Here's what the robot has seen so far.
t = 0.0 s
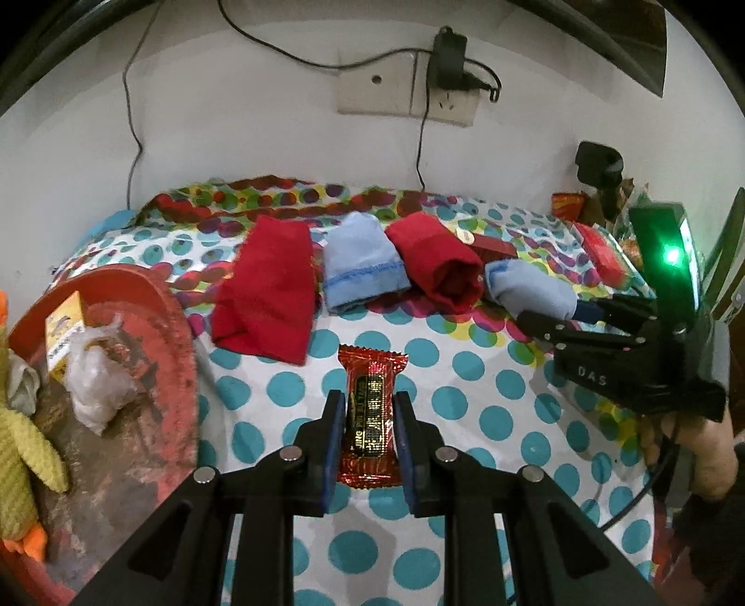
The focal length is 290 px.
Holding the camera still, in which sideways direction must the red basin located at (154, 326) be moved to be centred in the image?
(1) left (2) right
2
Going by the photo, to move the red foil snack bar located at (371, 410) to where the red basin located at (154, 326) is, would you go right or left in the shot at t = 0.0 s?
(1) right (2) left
2
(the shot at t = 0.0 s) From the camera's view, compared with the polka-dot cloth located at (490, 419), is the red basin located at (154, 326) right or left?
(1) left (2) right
1
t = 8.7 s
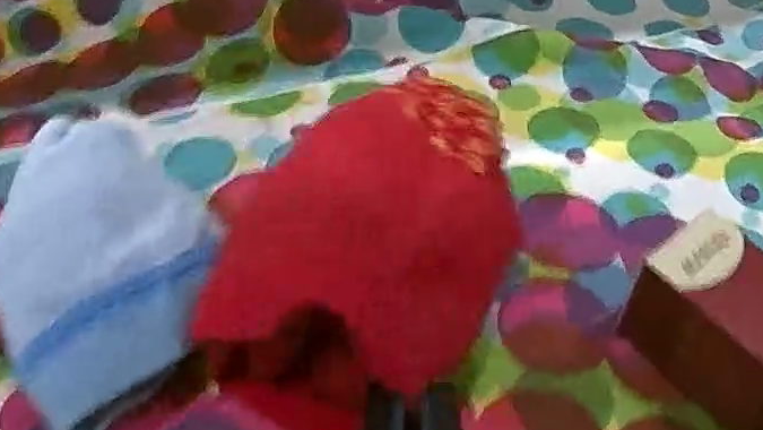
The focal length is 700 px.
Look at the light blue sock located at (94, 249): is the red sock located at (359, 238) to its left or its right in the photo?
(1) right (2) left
1
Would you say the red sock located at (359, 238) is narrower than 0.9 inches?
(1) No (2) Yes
1
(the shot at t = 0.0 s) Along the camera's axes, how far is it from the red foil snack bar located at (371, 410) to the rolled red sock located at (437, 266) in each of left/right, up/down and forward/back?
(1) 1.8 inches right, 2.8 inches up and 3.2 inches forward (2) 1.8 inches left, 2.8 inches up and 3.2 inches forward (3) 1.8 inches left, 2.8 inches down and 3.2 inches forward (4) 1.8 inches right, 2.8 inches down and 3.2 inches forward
1
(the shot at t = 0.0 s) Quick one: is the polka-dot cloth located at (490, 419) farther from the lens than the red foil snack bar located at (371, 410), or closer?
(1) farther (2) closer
1
